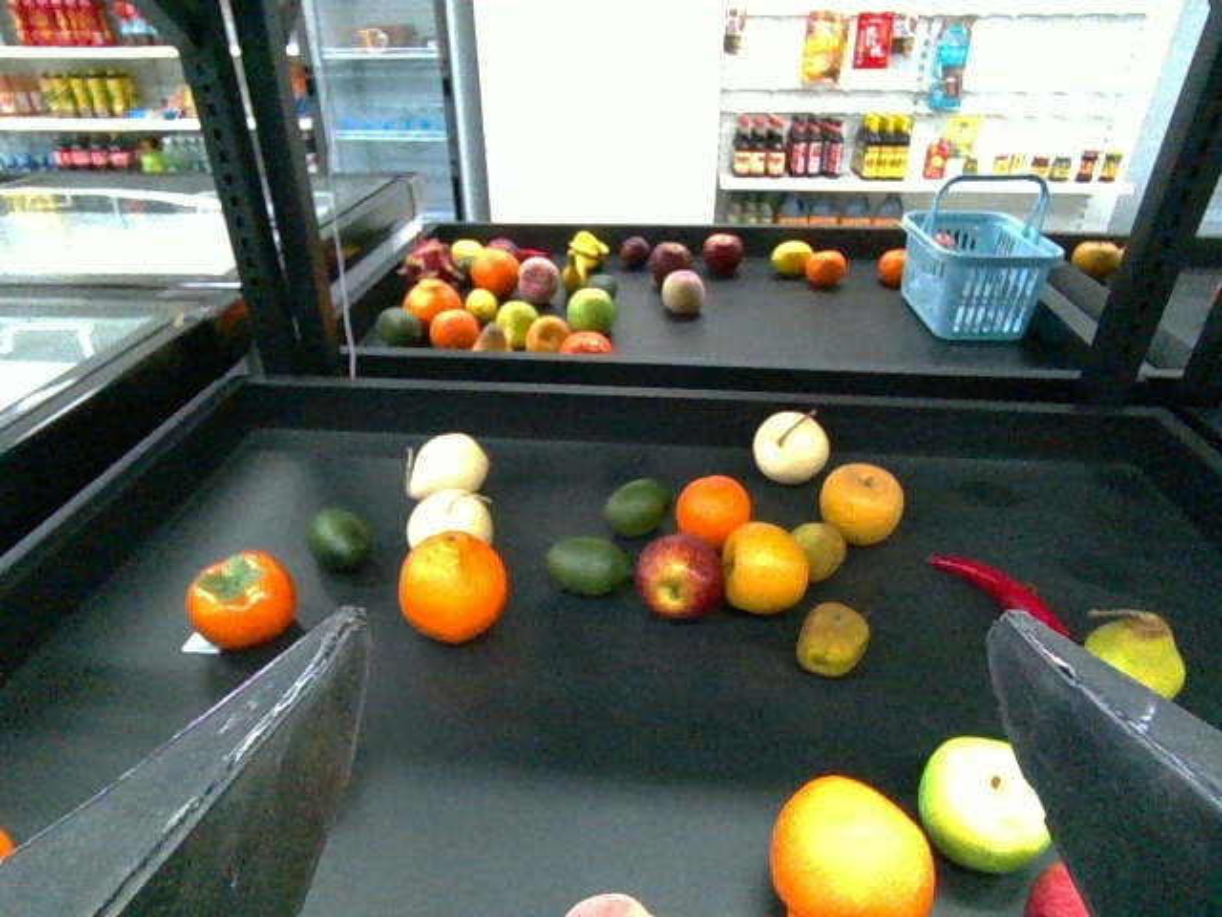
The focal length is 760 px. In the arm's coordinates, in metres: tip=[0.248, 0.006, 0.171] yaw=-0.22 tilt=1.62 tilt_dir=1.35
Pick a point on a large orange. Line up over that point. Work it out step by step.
Large orange: at (850, 854)
Where the gripper would land: below the image
Offset right in the image: about 0.119 m
Offset up in the image: about 0.207 m
Image right, in the arm's axes = (cos(yaw), sin(yaw)) = (cos(-0.22), sin(-0.22)) = (0.976, -0.218)
Image up, in the arm's axes = (-sin(yaw), cos(yaw)) = (0.218, 0.976)
Move = offset right * image right + offset up * image up = 0.119 * (0.976, -0.218) + 0.207 * (0.218, 0.976) = (0.161, 0.176) m
New position = tip + move = (0.248, 0.006) + (0.161, 0.176) = (0.409, 0.182) m
Length of the move = sqrt(0.161^2 + 0.176^2) = 0.239 m
Lined up already (within 0.02 m)? 0.239 >= 0.02, so no
